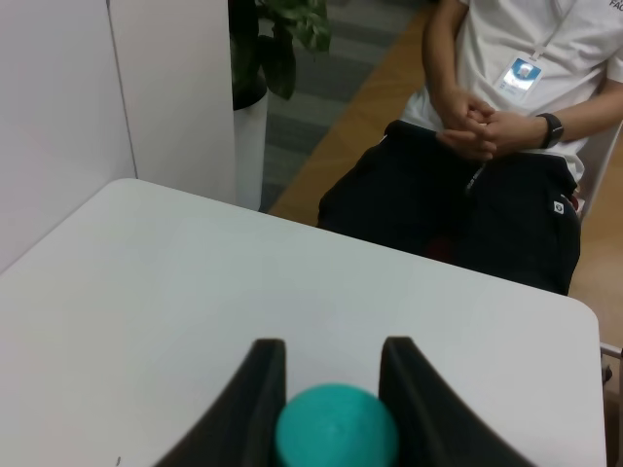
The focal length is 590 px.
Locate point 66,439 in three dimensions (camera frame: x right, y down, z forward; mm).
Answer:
(-178, 143, 423)

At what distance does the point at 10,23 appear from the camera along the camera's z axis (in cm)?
48.9

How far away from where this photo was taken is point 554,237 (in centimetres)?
99.7

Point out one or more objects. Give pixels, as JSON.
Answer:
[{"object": "teal-capped clear test tube", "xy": [337, 428]}]

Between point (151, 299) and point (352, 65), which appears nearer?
point (151, 299)

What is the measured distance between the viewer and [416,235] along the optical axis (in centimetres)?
112.0

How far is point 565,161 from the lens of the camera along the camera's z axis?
44.11 inches

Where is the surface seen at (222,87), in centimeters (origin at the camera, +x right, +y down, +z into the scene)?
(-16.2, -25.7, 101.3)

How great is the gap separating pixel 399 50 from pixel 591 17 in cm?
207.2

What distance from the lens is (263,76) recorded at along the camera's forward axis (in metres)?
1.59

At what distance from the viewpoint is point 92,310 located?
0.52m

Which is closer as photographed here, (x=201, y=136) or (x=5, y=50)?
(x=5, y=50)

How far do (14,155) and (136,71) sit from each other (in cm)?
22.8

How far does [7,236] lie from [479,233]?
2.379 feet

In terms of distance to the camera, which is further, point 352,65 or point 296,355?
point 352,65

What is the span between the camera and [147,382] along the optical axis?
46.7 centimetres

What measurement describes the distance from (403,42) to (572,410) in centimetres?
301.2

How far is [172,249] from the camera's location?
0.60 m
